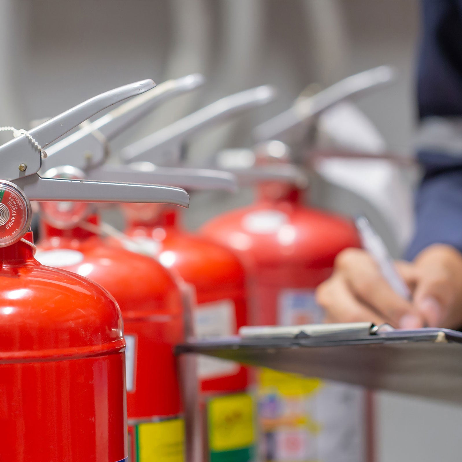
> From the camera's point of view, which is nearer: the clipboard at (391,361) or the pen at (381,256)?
the clipboard
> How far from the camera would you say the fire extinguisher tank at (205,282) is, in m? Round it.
approx. 1.03 meters
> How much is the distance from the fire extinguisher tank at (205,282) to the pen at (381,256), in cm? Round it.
approx. 18 centimeters
